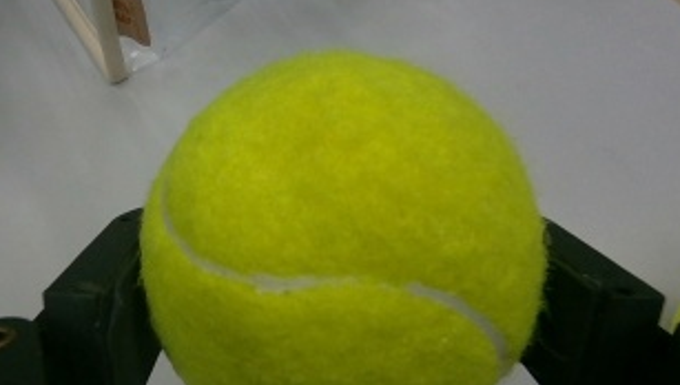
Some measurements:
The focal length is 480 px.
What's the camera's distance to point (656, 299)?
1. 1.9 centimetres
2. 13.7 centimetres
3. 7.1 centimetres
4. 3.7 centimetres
3.

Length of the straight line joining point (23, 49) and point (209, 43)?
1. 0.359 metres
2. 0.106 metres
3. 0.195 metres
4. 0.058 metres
2.

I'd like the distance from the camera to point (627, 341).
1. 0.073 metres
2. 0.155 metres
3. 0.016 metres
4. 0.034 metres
1.

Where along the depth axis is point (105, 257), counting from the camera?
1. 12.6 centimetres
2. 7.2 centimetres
2.

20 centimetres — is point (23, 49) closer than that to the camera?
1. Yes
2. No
2.

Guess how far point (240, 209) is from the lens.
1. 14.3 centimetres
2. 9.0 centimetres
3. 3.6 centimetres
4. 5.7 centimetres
4.

